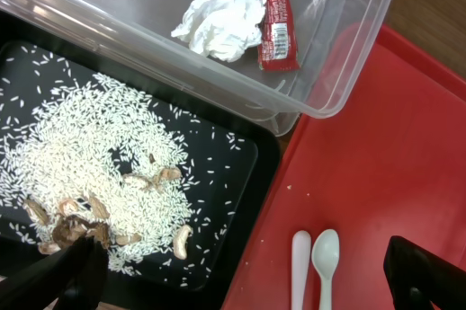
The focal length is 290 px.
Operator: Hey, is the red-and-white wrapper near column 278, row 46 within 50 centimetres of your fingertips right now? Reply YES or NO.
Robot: YES
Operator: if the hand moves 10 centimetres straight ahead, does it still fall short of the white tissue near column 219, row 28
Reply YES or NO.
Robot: YES
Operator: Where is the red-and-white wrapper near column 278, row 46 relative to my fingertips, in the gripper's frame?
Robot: right: 3.1 centimetres, up: 3.8 centimetres, forward: 22.4 centimetres
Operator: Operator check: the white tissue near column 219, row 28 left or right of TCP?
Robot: left
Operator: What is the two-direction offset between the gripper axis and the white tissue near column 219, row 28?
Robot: left: 2.4 centimetres, up: 5.5 centimetres
